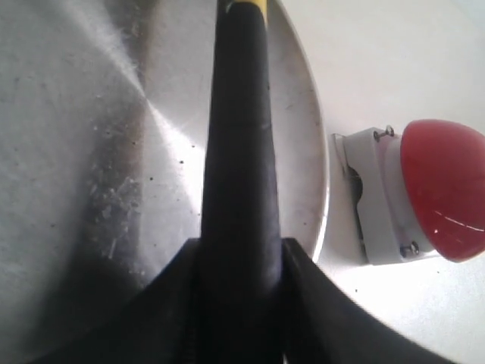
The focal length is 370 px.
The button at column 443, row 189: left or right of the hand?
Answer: Right.
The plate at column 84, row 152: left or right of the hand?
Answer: Left.
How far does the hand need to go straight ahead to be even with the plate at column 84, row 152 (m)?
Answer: 0.020 meters.
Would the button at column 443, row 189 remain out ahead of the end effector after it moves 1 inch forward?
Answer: Yes.
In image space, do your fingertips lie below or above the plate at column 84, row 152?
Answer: Below.
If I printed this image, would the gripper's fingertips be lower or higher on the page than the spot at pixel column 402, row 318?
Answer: Higher.
